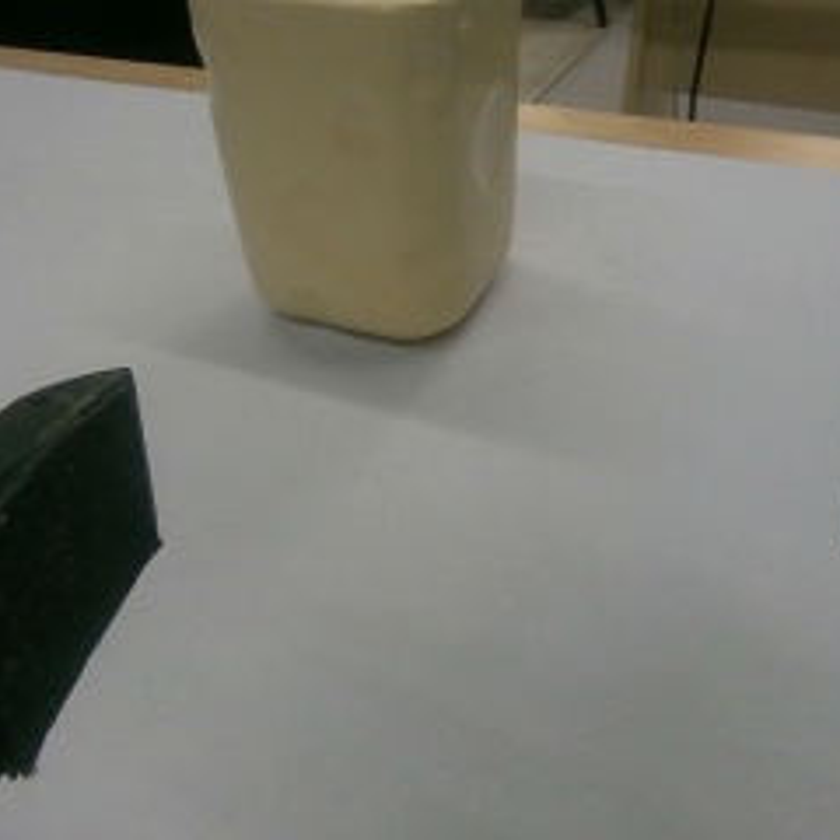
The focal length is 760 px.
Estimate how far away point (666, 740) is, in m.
0.16
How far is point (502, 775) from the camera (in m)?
0.16
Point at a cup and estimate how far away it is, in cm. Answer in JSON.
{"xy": [365, 159], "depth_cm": 22.1}
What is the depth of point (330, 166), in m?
0.23
